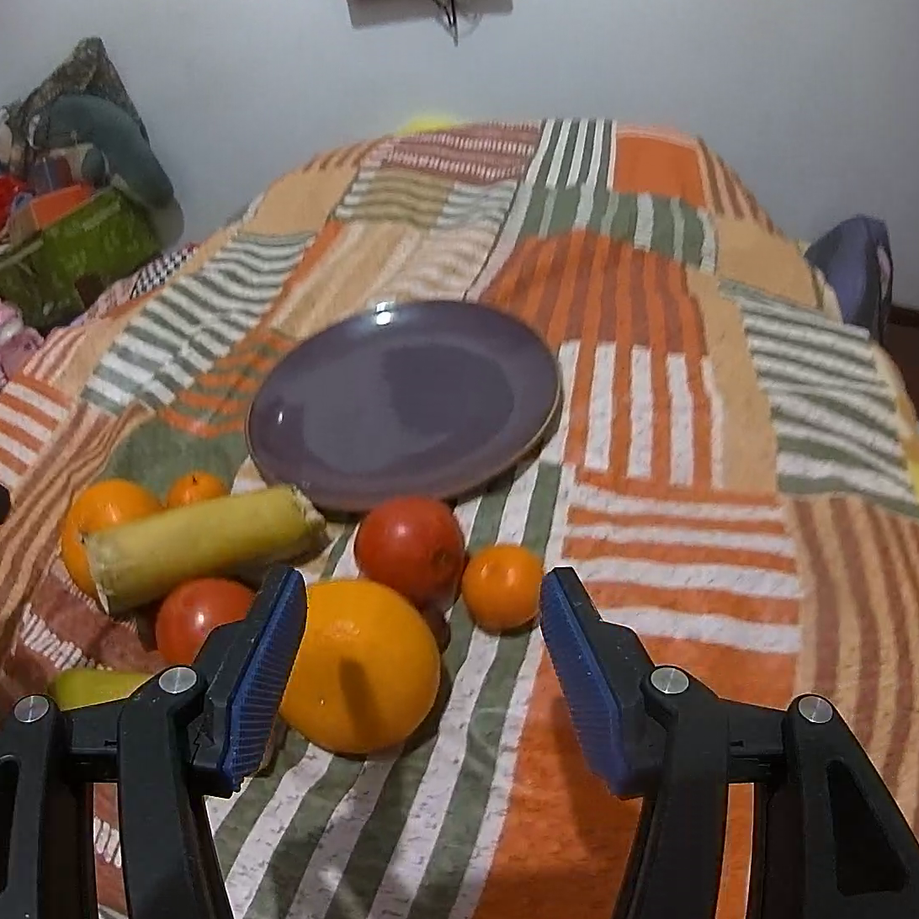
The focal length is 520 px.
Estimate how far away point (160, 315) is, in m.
0.437
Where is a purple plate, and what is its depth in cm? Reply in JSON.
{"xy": [404, 400], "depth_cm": 32.6}
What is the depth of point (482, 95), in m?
1.101
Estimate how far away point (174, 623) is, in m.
0.185
